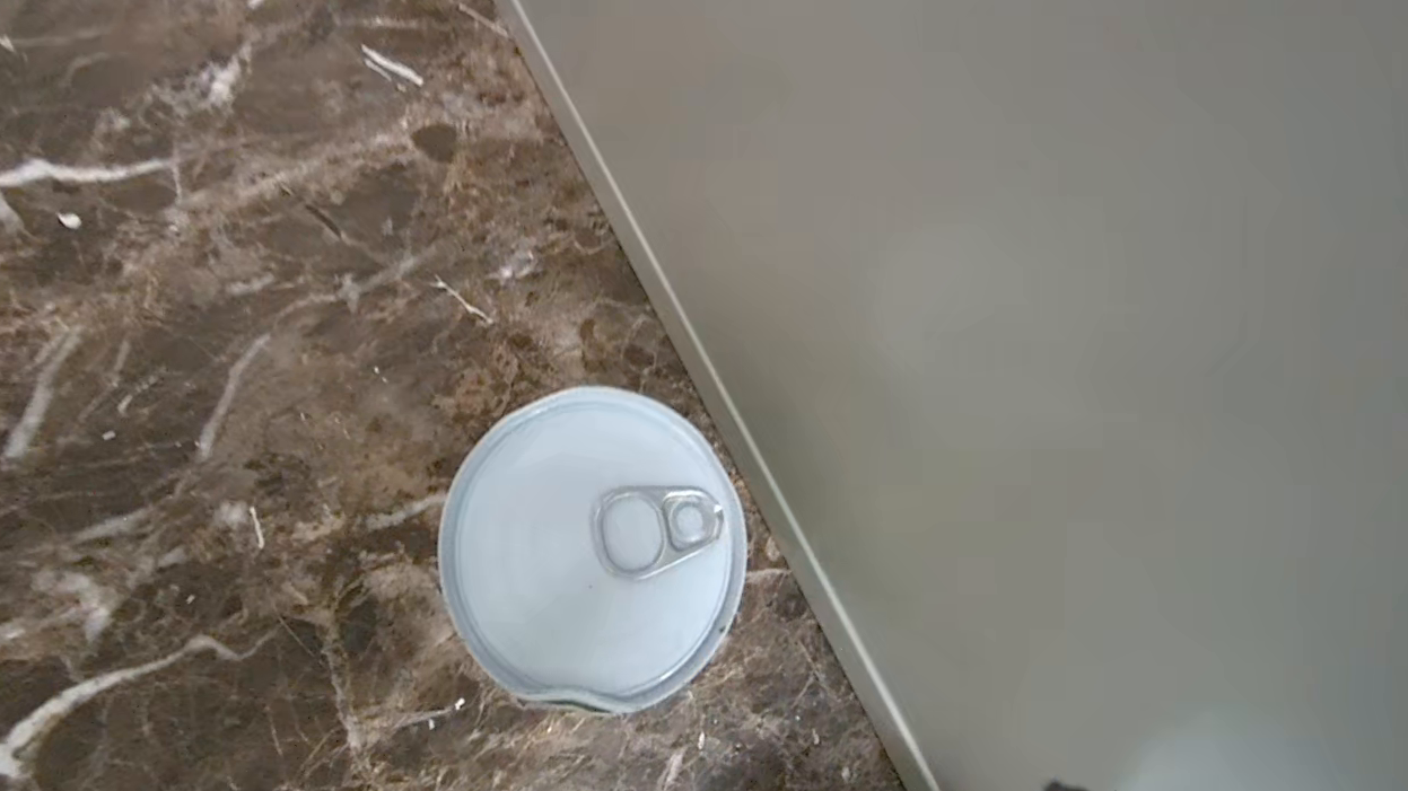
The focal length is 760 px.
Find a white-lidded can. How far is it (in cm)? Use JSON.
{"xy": [591, 537], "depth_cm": 18.7}
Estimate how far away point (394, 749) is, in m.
0.220
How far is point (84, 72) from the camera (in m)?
0.269
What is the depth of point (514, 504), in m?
0.187
